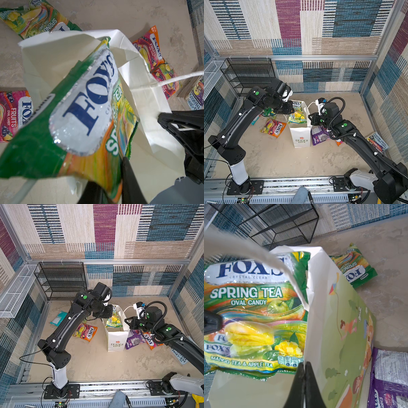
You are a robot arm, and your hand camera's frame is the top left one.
deeper object, point (93, 155) vs point (164, 36): point (164, 36)
lens-to-point (127, 61) distance: 136 millimeters
depth of point (106, 69): 89 millimeters
camera range to point (153, 54): 400 millimeters
